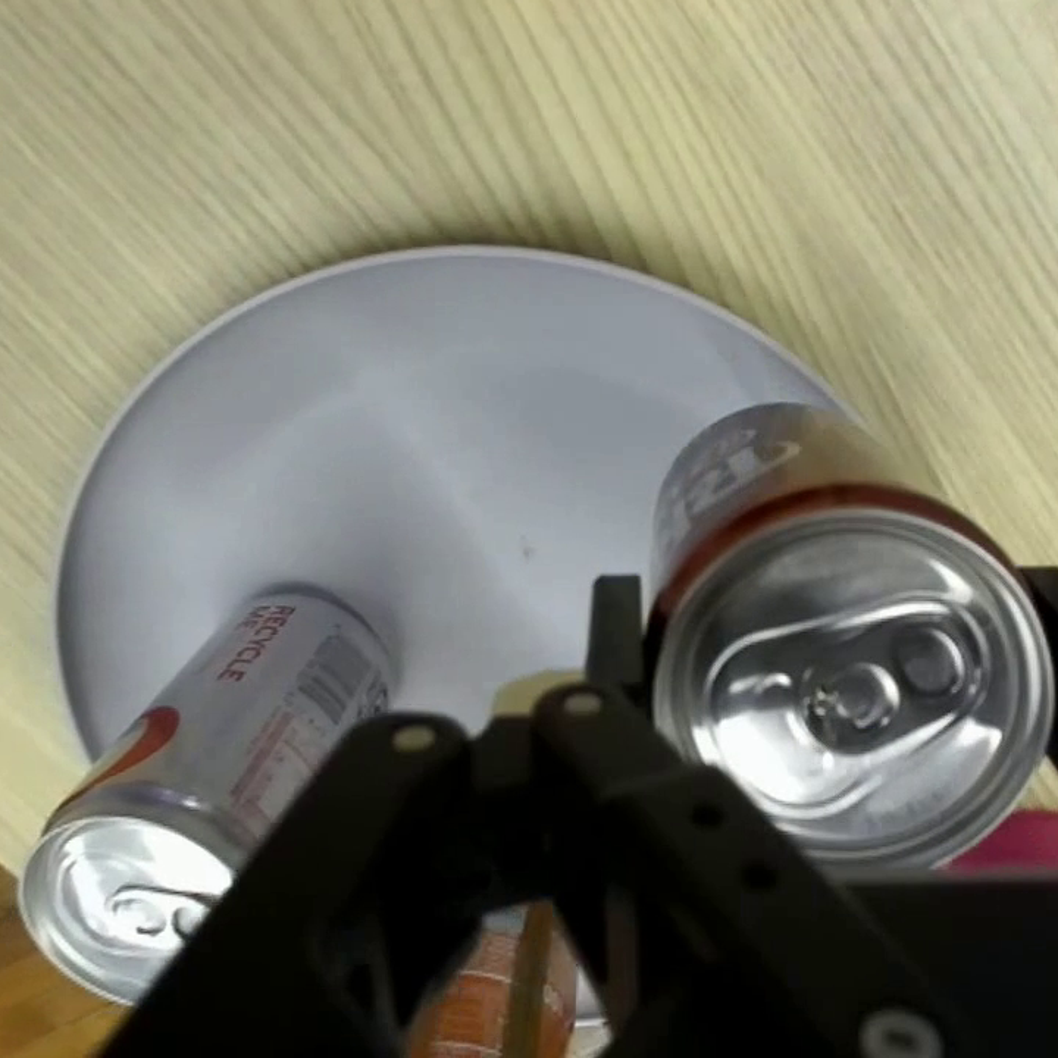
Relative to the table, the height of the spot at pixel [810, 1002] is 23.3 centimeters.
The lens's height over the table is 28.5 centimeters.
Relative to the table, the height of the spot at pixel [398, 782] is 19.8 centimeters.
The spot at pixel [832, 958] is 22.9 centimeters above the table.
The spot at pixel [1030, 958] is 22.1 centimeters above the table.
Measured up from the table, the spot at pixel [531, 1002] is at 7.1 centimeters.
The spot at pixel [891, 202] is 0.0 centimeters above the table.
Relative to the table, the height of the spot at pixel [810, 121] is 0.0 centimeters.
